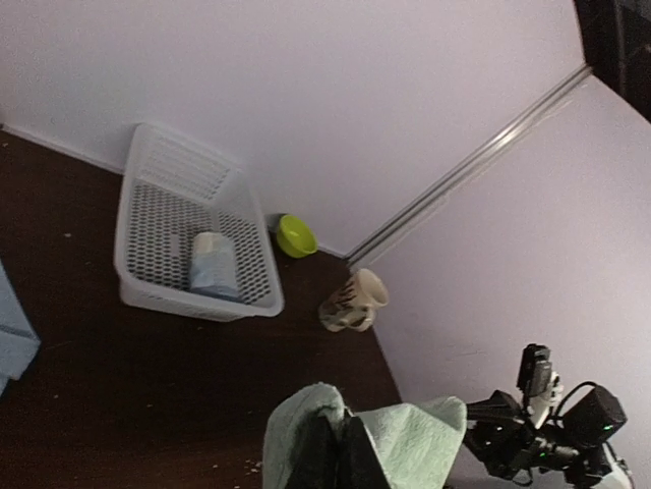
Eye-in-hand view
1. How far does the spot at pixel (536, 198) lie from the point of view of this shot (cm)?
76
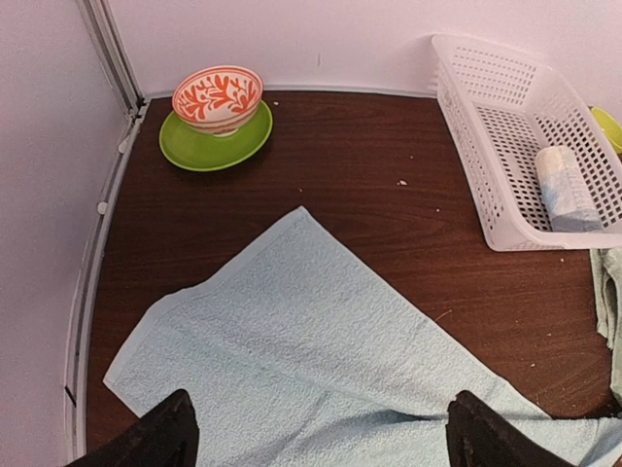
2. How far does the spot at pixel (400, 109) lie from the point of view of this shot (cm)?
46
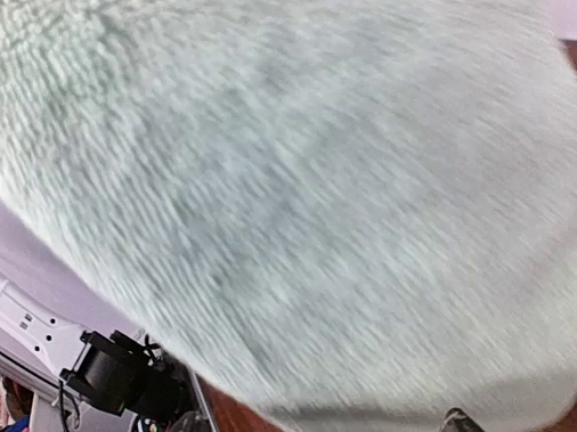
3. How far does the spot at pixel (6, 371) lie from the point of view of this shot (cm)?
51
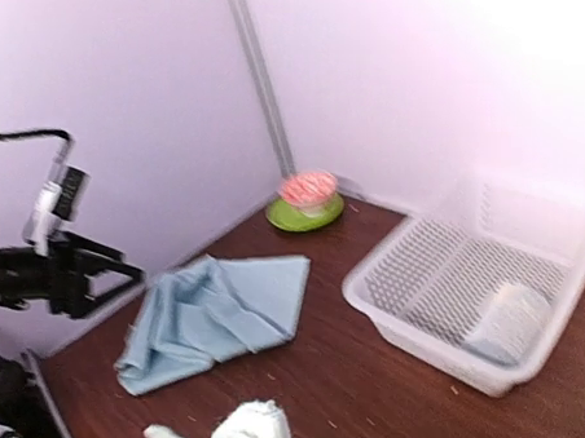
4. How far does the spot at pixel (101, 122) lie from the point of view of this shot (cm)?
73
